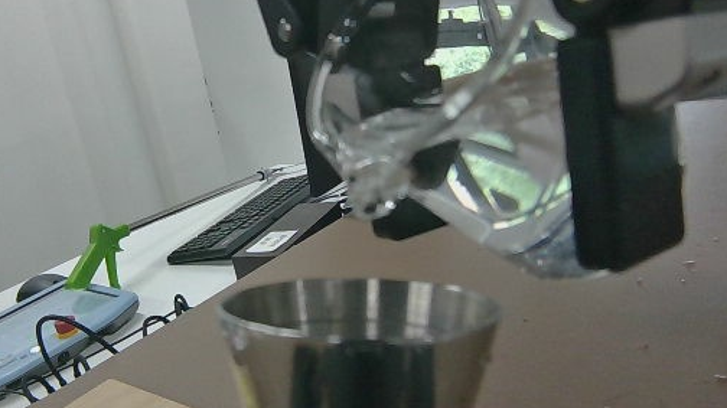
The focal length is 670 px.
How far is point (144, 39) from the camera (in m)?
2.479
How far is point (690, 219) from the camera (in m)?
0.681
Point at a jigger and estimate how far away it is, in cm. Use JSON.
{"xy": [358, 372], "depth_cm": 11.5}
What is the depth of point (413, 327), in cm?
15.8
